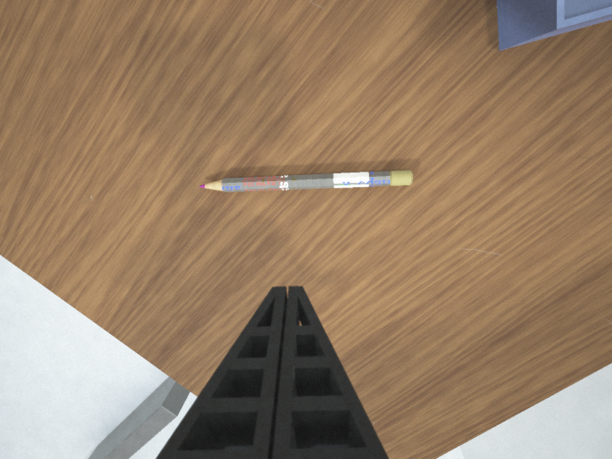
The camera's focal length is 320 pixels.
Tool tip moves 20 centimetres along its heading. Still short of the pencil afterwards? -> no
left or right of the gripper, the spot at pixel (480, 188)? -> right
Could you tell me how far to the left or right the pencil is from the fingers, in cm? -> 1.0 to the right
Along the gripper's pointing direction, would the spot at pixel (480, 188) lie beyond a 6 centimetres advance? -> yes
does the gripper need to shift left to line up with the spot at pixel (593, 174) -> no
